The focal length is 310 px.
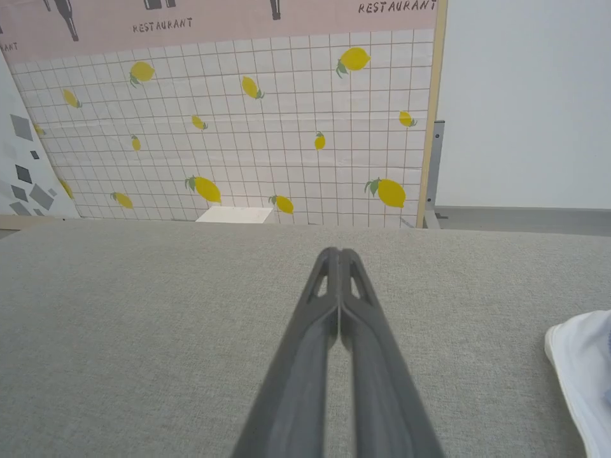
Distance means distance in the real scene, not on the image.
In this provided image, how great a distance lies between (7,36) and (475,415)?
132.9 centimetres

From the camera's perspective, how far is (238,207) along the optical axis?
0.983m

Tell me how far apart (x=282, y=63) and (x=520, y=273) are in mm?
679

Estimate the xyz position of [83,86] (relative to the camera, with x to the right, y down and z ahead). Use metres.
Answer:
(-0.621, -0.400, 0.897)

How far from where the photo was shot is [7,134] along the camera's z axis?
1043mm

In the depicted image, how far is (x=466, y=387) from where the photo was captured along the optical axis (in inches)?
8.26

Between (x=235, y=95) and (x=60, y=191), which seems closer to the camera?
(x=235, y=95)

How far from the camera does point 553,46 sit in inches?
28.26

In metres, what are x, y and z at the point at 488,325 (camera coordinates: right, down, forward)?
(0.154, 0.082, 0.252)

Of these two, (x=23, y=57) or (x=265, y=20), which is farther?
(x=23, y=57)

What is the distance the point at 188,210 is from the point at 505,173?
99.1cm

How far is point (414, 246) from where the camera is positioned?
0.368m

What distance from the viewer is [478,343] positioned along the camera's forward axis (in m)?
0.238

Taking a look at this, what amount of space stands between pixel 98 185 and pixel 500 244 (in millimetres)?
1170

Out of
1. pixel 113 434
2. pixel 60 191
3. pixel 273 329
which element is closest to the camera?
pixel 113 434

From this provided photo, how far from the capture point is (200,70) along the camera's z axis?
0.799m

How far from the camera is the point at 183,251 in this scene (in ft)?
1.307

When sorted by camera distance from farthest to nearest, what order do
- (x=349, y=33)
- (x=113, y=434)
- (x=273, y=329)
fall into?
(x=349, y=33) > (x=273, y=329) > (x=113, y=434)

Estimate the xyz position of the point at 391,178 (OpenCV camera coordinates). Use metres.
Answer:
(0.228, -0.133, 0.815)

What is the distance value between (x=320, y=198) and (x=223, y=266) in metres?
0.569

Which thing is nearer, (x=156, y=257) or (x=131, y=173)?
(x=156, y=257)

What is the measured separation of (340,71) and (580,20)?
59.7 centimetres

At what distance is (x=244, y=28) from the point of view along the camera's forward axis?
2.385 feet
